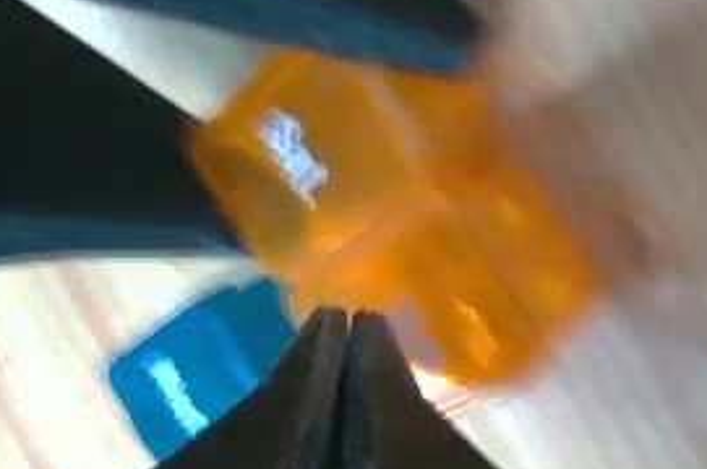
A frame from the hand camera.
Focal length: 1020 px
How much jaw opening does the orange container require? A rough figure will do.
A grasp on the orange container requires a jaw opening of about 4 centimetres.
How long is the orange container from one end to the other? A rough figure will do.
Tip to tip, the orange container measures about 6 centimetres.
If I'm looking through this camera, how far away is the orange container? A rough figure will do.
The picture puts the orange container at a depth of 14 centimetres.
